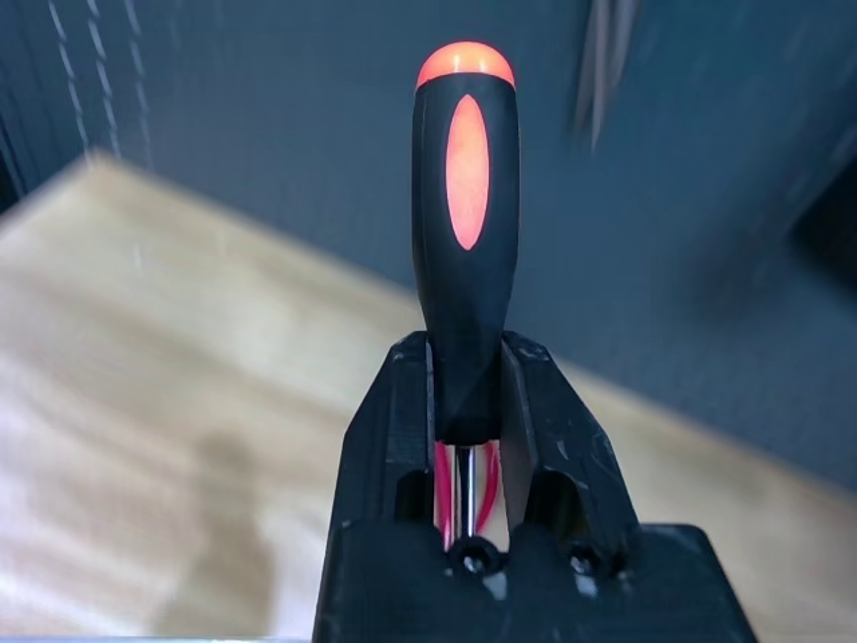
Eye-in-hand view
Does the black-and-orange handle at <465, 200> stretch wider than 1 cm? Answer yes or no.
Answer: Yes
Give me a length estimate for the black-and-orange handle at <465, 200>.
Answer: Approx. 8.5 cm
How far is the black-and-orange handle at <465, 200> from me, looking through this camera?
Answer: Approx. 11.0 cm
